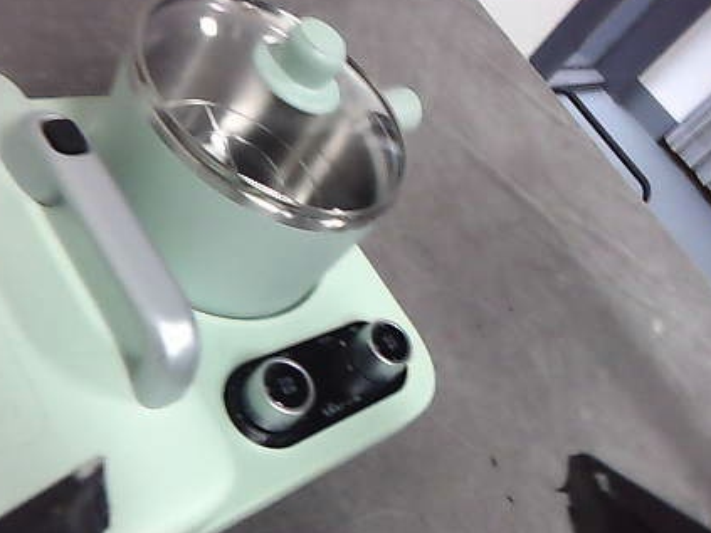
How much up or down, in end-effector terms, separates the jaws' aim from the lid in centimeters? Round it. up: 3
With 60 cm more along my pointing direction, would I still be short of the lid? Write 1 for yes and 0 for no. 0
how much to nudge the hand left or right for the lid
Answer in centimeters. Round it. left: 4
